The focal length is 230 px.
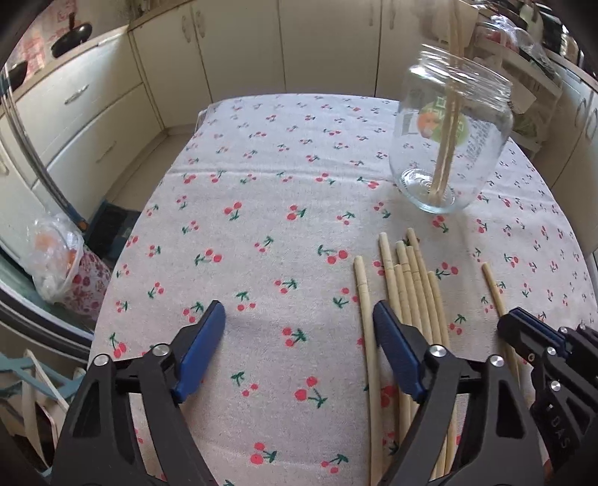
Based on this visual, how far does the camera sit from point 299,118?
0.816ft

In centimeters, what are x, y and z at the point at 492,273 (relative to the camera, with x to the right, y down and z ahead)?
(14.8, 2.3, 12.7)

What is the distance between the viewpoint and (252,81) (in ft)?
2.64

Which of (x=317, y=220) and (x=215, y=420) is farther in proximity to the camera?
(x=317, y=220)

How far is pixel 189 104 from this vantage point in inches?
36.35

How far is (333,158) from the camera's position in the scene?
0.20m

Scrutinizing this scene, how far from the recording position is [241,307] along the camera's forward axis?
126 millimetres

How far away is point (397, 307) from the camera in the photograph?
120 millimetres

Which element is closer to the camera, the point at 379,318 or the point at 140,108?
the point at 379,318

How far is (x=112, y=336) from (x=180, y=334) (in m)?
0.09

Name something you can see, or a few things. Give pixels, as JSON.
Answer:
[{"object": "clear glass jar", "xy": [450, 141]}]

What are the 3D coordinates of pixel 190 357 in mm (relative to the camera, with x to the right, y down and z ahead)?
(-40, 42, 72)

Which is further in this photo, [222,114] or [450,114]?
[222,114]

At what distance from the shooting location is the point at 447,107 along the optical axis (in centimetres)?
9.2

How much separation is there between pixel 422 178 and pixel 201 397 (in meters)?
0.20

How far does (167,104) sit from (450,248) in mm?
1344

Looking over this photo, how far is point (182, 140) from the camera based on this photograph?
1.07m

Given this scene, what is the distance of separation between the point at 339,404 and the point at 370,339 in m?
0.04
